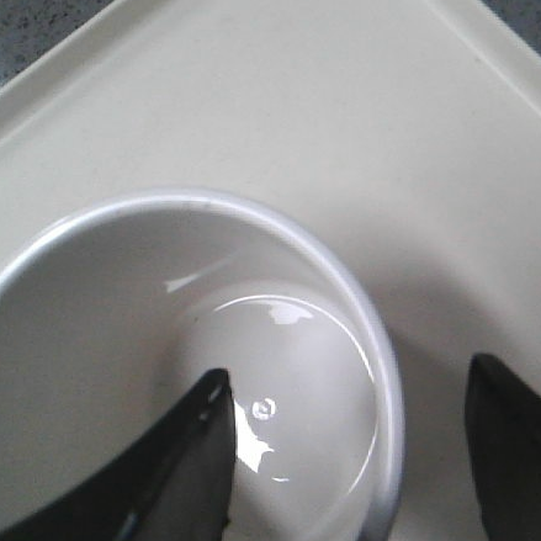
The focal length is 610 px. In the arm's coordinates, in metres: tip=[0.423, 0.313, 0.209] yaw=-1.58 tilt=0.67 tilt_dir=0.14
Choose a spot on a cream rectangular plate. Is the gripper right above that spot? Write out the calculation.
Cream rectangular plate: at (353, 95)
Where the gripper would land: (360, 408)
Gap right in the picture ≈ -0.008 m
Gap up in the picture ≈ 0.114 m
Picture right, in the arm's axes = (cos(yaw), sin(yaw)) = (cos(-1.58), sin(-1.58)) = (-0.009, -1.000)
Picture up, in the arm's axes = (-sin(yaw), cos(yaw)) = (1.000, -0.009)
Move = gap right * picture right + gap up * picture up = -0.008 * (-0.009, -1.000) + 0.114 * (1.000, -0.009) = (0.114, 0.007) m
Target = tip + move = (0.423, 0.313) + (0.114, 0.007) = (0.537, 0.320) m
Length of the move = sqrt(0.114^2 + 0.007^2) = 0.114 m
Lined up (within 0.02 m)? 0.114 >= 0.02, so no
